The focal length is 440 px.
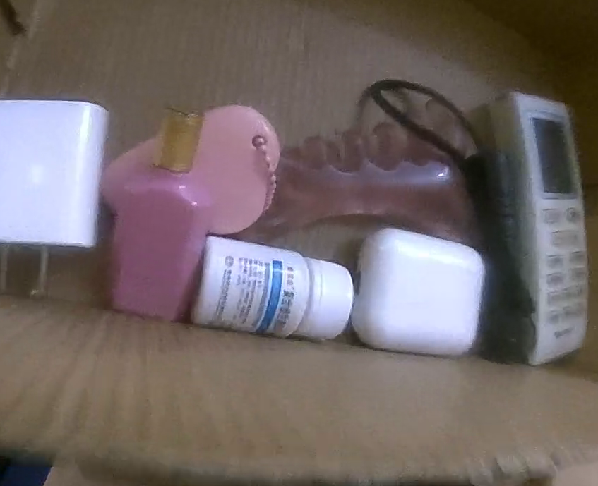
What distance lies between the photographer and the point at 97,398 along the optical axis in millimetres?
50

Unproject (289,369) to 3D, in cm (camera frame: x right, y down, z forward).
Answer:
(-0.1, 2.8, 9.4)

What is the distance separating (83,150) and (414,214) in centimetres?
11.7

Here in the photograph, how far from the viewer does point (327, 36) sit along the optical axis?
16.2 cm

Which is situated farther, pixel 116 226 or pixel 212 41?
pixel 212 41

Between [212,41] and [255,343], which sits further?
[212,41]

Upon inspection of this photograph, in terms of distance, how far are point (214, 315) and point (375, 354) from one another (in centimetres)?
5.4

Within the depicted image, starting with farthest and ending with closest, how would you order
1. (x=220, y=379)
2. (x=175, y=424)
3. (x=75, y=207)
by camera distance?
(x=75, y=207), (x=220, y=379), (x=175, y=424)

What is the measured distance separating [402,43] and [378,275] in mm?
104

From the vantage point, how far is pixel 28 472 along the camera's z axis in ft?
0.225

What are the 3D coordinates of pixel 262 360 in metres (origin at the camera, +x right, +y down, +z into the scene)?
(-0.008, 0.027, 0.096)

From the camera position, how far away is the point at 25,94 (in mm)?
121

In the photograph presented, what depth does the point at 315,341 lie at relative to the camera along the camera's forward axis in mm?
139

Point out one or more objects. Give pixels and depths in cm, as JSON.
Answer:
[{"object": "round pink disc", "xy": [239, 161], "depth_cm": 12.2}]

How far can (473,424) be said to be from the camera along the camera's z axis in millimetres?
75

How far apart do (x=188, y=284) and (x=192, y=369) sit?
45 millimetres

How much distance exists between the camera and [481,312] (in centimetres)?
16.5

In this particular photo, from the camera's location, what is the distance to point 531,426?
79 mm
